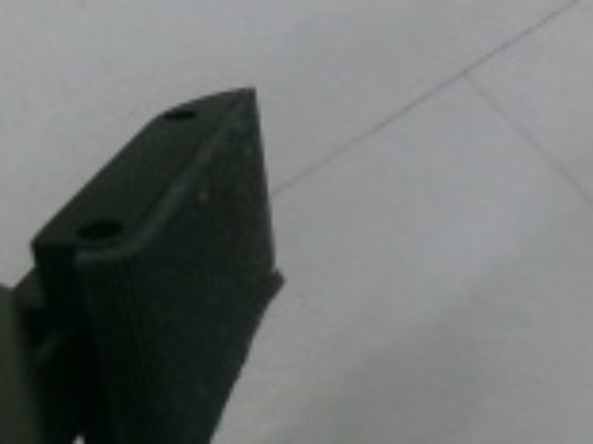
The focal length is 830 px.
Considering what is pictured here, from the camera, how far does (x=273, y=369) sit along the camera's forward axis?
14.6 centimetres

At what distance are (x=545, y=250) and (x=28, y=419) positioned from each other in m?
0.103

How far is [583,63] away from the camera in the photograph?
16.7 centimetres

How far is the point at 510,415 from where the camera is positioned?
5.34 inches

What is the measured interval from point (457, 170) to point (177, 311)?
84 mm

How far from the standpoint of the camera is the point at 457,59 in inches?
6.74

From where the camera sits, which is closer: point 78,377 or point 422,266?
point 78,377

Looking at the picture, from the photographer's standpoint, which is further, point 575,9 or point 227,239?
point 575,9

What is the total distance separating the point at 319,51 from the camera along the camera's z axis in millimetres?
176

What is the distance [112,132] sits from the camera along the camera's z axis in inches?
6.78

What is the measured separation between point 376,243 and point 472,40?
2.03 inches

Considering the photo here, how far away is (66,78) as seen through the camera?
18.0 centimetres

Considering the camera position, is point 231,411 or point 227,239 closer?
point 227,239

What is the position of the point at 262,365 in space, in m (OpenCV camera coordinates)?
(-0.005, 0.025, 0.146)

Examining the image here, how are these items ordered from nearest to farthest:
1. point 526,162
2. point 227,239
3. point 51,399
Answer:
point 51,399 → point 227,239 → point 526,162

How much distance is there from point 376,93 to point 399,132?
0.034 ft

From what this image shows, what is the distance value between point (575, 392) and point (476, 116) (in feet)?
0.193

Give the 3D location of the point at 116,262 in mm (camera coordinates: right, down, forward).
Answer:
(-16, 4, 81)

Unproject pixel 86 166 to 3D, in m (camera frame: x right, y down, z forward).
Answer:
(-0.038, -0.010, 0.169)

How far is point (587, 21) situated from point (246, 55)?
7.3 centimetres

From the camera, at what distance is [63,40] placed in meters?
0.185

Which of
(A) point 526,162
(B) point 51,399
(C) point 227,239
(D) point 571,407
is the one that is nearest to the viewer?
(B) point 51,399

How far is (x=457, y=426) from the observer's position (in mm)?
136
